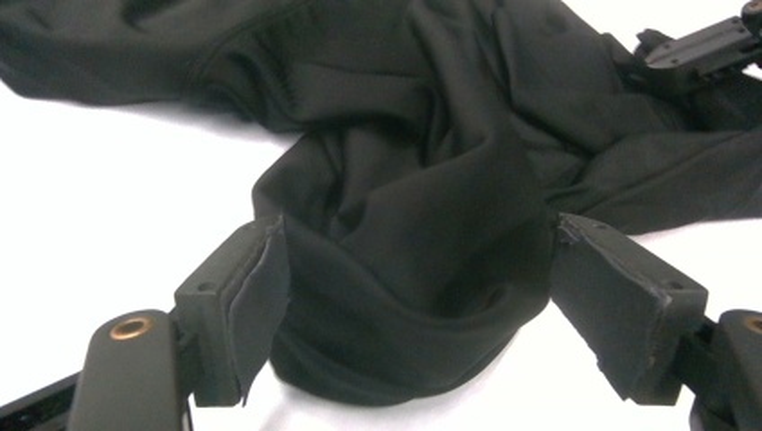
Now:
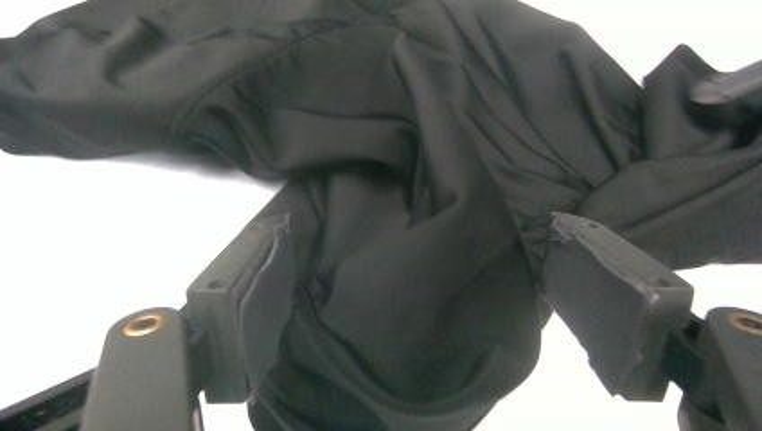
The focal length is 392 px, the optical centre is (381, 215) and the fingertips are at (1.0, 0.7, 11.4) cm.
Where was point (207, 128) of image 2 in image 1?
[227, 75]
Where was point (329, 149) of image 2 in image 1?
[348, 103]
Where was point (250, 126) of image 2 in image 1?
[270, 76]
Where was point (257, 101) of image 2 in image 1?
[277, 53]
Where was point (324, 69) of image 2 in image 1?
[343, 26]
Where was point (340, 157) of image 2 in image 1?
[358, 110]
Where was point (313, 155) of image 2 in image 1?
[331, 108]
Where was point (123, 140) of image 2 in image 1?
[140, 86]
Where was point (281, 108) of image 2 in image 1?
[299, 62]
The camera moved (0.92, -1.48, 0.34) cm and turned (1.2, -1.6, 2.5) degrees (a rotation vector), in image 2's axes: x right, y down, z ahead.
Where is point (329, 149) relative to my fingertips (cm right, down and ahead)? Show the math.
In image 1: (348, 103)
Lens distortion: small
With the camera's turn undone = (348, 103) rotated by (-1.2, 1.6, -2.5) degrees = (355, 113)
Shift in y = 113 - 149 = -36 px
Pixels from centre = 113 - 215 = -102 px
Depth = (focal length × move down - pixels from centre × move ahead) / shift = (392 × (-1.48) - (-102) × 0.34) / (-36) = (-580.16 - (-34.68)) / (-36) = -545.48 / (-36) = 15.2 cm
Right of the camera = (x - centre x) × depth / focal length = (329 - 381) × 15.2 / 392 = -2.0 cm
Down from the camera = (y - centre y) × depth / focal length = (149 - 215) × 15.2 / 392 = -2.6 cm
Offset = (right, down, depth) - fingertips = (-2.0, -2.6, 15.2) - (1.0, 0.7, 11.4) = (-3.0, -3.3, 3.8) cm
Between the fingers? no
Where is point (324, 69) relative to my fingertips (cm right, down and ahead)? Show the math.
In image 1: (343, 26)
Lens distortion: small
With the camera's turn undone = (343, 26) rotated by (-1.2, 1.6, -2.5) degrees = (346, 38)
Shift in y = 38 - 69 = -31 px
Pixels from centre = 38 - 215 = -177 px
Depth = (focal length × move down - pixels from centre × move ahead) / shift = (392 × (-1.48) - (-177) × 0.34) / (-31) = (-580.16 - (-60.18)) / (-31) = -519.98 / (-31) = 16.8 cm
Right of the camera = (x - centre x) × depth / focal length = (324 - 381) × 16.8 / 392 = -2.4 cm
Down from the camera = (y - centre y) × depth / focal length = (69 - 215) × 16.8 / 392 = -6.3 cm
Offset = (right, down, depth) - fingertips = (-2.4, -6.3, 16.8) - (1.0, 0.7, 11.4) = (-3.4, -7.0, 5.4) cm
Between the fingers? no
